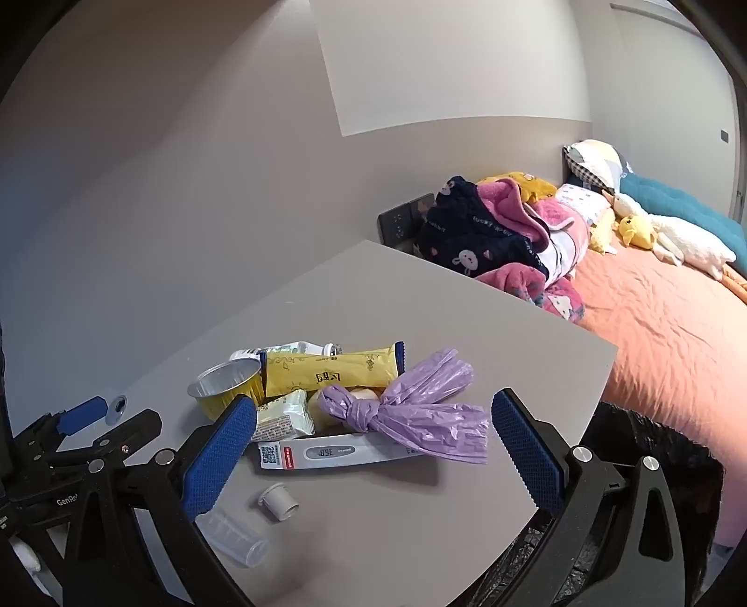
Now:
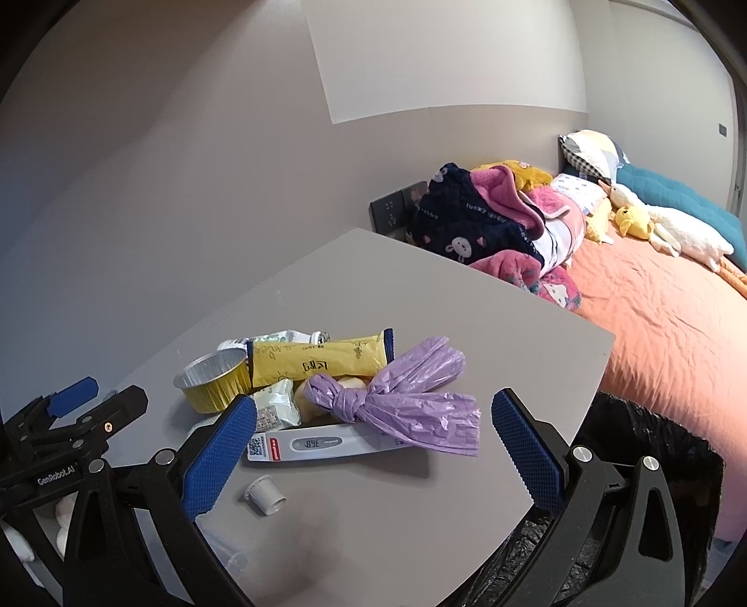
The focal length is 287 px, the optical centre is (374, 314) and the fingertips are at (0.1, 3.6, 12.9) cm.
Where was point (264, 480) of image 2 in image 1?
[277, 487]
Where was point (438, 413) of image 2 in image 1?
[448, 423]
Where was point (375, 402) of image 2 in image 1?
[388, 412]
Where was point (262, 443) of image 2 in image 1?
[276, 451]
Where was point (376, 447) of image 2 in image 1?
[387, 455]
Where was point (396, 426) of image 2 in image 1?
[407, 436]
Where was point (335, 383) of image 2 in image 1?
[348, 393]
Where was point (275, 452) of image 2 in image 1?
[289, 460]
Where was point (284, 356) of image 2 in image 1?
[297, 368]
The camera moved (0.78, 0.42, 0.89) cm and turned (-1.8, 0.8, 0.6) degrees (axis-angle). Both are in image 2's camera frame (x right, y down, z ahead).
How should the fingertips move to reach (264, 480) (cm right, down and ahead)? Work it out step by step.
In image 1: (277, 487)
Lens distortion: too large to triangulate
Depth by eye ≈ 19.5 cm
Right of the camera ≈ -9.1 cm
Down from the camera ≈ 13.7 cm
Offset = (right, down, depth) − fingertips = (-9.1, 13.7, 19.5) − (0.1, 3.6, 12.9) = (-9.2, 10.1, 6.6) cm
Between the fingers? no
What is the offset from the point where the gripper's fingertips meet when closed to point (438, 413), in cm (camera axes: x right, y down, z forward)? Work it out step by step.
In image 1: (448, 423)
Lens distortion: small
Corrected for the turn = (448, 423) rotated by (1.8, -0.8, -0.6) degrees = (444, 412)
Disparity in x = 444 − 438 = 6 px, too small to triangulate
Depth by eye ≈ 19.7 cm
Right of the camera ≈ 4.7 cm
Down from the camera ≈ 7.3 cm
Offset = (right, down, depth) − fingertips = (4.7, 7.3, 19.7) − (0.1, 3.6, 12.9) = (4.6, 3.7, 6.8) cm
Between the fingers? no
